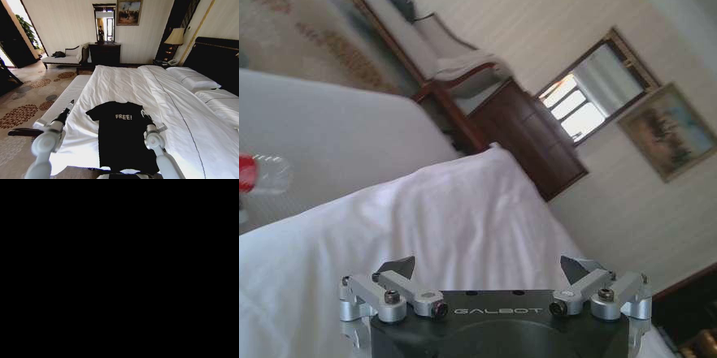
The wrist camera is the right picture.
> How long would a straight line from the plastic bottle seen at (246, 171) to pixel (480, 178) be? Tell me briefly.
Looks like 0.68 metres.
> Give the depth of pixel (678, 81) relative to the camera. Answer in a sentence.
I'd estimate 3.16 metres.
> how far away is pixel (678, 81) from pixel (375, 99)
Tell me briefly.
Close to 3.10 metres.
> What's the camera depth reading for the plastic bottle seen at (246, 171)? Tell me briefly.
Roughly 0.48 metres from the viewpoint.
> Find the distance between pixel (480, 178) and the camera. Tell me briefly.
Approximately 1.05 metres.
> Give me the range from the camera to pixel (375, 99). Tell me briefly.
Looks like 1.23 metres.
